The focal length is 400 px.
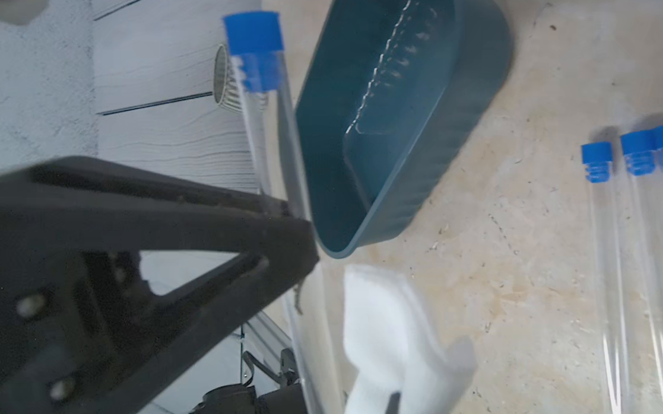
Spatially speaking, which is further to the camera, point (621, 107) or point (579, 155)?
point (579, 155)

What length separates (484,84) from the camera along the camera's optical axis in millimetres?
239

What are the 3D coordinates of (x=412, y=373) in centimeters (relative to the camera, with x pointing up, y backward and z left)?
(-3.1, -8.2, -1.7)

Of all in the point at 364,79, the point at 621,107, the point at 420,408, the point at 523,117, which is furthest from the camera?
the point at 364,79

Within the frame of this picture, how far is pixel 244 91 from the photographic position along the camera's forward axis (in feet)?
0.387

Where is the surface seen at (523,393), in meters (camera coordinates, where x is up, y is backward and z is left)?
(-0.118, -0.258, -0.131)

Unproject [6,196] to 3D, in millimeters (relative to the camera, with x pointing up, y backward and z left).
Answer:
(3, -97, 63)

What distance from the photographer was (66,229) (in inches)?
3.96

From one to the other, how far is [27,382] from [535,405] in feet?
0.852

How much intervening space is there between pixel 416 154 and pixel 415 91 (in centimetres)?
9.8

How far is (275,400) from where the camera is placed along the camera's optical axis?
0.498 m

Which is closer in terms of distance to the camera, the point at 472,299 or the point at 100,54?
the point at 472,299

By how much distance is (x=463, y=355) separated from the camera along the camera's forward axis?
0.267ft

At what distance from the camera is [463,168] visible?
296 millimetres

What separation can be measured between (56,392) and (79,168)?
5.2cm

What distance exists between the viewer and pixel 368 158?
1.318 feet

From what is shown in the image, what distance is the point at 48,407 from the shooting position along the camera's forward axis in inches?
4.35

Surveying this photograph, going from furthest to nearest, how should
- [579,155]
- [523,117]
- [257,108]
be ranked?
[523,117]
[579,155]
[257,108]

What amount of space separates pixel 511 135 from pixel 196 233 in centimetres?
21.7

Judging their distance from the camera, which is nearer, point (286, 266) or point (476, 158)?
point (286, 266)

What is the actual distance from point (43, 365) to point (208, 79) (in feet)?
2.088

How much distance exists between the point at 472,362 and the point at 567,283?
0.601ft

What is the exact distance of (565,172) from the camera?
219mm
